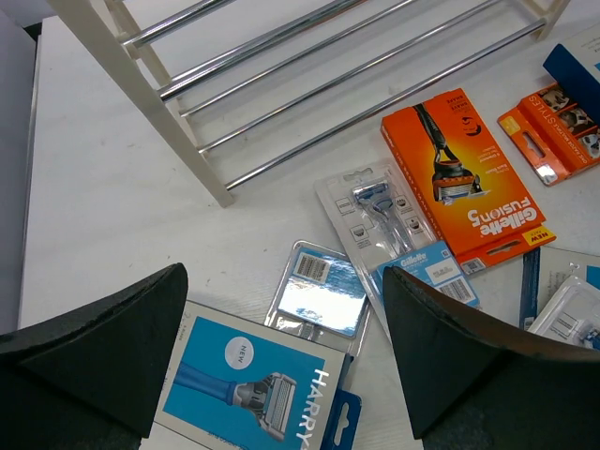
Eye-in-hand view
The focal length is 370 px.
Scanning the picture right to left like Arabic text, which would you reach first, the blue boxed pack at (250,386) or the orange pack at (478,205)?
The orange pack.
Is it wrong to say that the blue boxed pack at (250,386) sits right of the orange pack at (478,205) from the camera's point of view?
Yes.
Which side should I shove the box at (574,61) from, right or left, so it slides out of the frame across the closer side edge?
Left.
Were the photo printed and hung upside down on a wall, which of the blue boxed pack at (250,386) or the orange pack at (478,205) would be seen nearer the ceiling?
The blue boxed pack.
